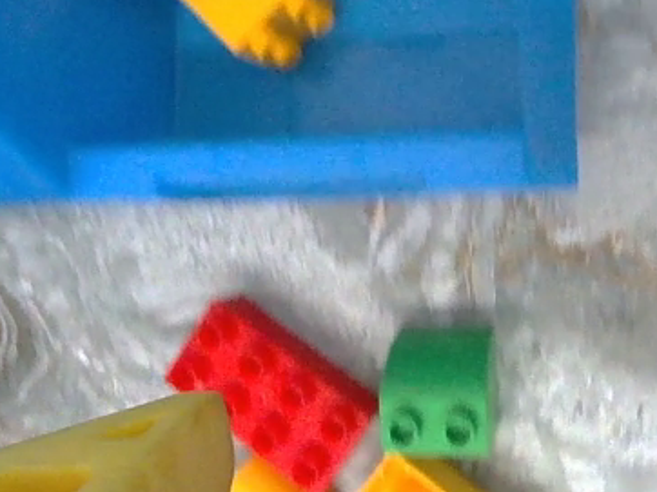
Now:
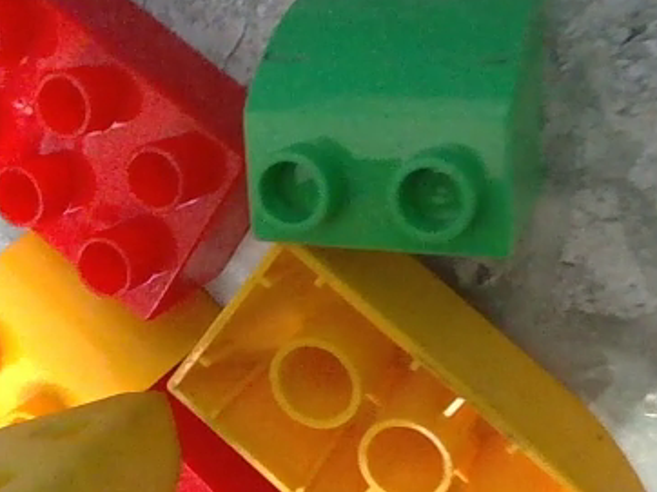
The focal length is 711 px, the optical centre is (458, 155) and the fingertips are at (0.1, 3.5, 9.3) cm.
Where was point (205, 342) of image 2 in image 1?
out of view
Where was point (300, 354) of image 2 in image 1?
out of view
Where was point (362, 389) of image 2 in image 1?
out of view
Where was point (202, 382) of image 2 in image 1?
out of view
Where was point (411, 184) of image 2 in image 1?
[448, 424]
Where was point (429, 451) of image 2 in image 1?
out of view
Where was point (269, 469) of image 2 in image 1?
out of view
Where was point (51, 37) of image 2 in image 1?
[282, 365]
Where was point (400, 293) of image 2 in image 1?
[443, 476]
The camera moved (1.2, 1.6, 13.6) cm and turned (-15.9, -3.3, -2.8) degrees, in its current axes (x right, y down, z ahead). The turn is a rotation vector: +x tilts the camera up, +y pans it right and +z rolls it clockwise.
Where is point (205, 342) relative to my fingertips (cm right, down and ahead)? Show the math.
Match in image 1: out of view, so can't triangulate
Depth by eye ~ 9.6 cm
Right of the camera = (x - centre x) * depth / focal length = (205 - 458) * 9.6 / 711 = -3.4 cm
Down from the camera = (y - centre y) * depth / focal length = (342 - 155) * 9.6 / 711 = 2.5 cm
Offset = (right, down, depth) - fingertips = (-3.4, 2.5, 9.6) - (0.1, 3.5, 9.3) = (-3.5, -1.0, 0.3) cm
Is that point where the fingertips would close? maybe
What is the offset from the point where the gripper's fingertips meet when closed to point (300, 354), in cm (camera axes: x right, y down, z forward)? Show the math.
Match in image 1: out of view, so can't triangulate
Depth by eye ~ 9.6 cm
Right of the camera = (x - centre x) * depth / focal length = (300 - 458) * 9.6 / 711 = -2.1 cm
Down from the camera = (y - centre y) * depth / focal length = (354 - 155) * 9.6 / 711 = 2.7 cm
Offset = (right, down, depth) - fingertips = (-2.1, 2.7, 9.6) - (0.1, 3.5, 9.3) = (-2.2, -0.8, 0.3) cm
Is that point where the fingertips would close? maybe
